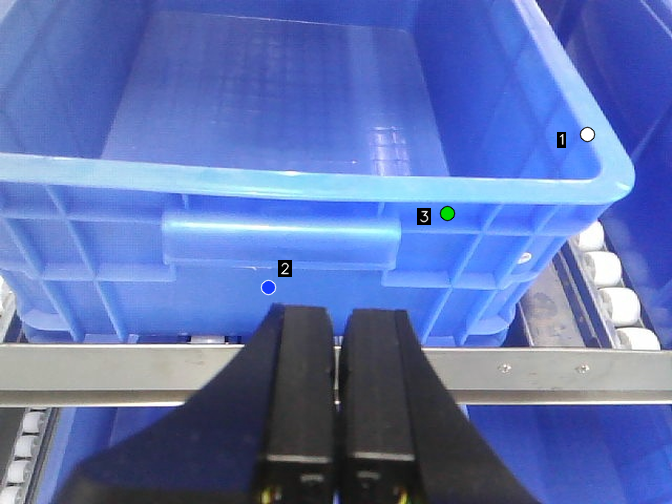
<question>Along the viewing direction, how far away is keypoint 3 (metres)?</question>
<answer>0.240 meters</answer>
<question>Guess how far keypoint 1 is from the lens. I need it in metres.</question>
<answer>0.256 meters</answer>
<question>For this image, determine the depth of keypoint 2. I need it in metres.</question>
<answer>0.285 meters</answer>
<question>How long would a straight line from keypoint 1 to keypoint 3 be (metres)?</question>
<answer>0.083 meters</answer>
